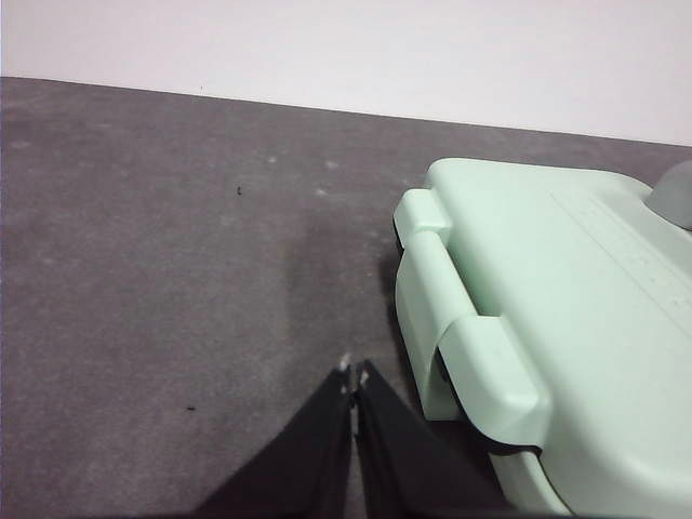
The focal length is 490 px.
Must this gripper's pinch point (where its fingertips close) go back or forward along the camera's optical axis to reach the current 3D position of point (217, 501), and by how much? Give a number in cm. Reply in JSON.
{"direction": "back", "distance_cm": 5.5}

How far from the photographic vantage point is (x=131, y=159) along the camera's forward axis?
0.464 meters

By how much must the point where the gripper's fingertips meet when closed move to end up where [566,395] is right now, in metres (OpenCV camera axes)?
(0.074, 0.018, 0.051)

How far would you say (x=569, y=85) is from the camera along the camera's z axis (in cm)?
71.4

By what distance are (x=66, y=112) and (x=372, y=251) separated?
1.280 ft

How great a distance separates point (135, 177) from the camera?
1.431 ft

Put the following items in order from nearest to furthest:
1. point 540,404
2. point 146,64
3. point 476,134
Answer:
point 540,404 < point 146,64 < point 476,134

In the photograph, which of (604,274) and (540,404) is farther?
(604,274)

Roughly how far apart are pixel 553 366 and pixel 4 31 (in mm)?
694

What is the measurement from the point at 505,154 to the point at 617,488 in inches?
21.20

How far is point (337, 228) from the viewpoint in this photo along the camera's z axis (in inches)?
16.40

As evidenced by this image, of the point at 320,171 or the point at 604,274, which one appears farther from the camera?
the point at 320,171

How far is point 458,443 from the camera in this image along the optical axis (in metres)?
0.252

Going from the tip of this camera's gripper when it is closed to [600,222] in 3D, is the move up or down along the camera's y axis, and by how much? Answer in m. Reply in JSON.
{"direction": "up", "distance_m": 0.052}

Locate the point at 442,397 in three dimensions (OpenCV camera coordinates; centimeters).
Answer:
(4.5, 7.0, 24.9)

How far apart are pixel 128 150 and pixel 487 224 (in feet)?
1.217

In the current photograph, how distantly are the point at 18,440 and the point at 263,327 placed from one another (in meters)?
0.131

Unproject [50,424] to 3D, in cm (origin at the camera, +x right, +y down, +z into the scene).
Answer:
(-14.0, 7.6, 22.8)

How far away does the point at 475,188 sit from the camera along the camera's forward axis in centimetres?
30.6

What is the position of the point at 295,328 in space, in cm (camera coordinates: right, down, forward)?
(-3.6, 4.2, 30.6)

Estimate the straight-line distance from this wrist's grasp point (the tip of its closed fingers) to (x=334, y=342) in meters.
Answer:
0.179

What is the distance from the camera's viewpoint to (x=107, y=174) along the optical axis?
0.432m

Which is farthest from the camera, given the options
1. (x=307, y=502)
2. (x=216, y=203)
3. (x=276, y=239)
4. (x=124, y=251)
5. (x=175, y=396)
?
(x=216, y=203)

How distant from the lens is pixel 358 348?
29.9 cm

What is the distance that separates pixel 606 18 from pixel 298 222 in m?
0.544

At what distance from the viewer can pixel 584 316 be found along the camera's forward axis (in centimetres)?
20.8

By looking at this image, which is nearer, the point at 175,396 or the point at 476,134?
the point at 175,396
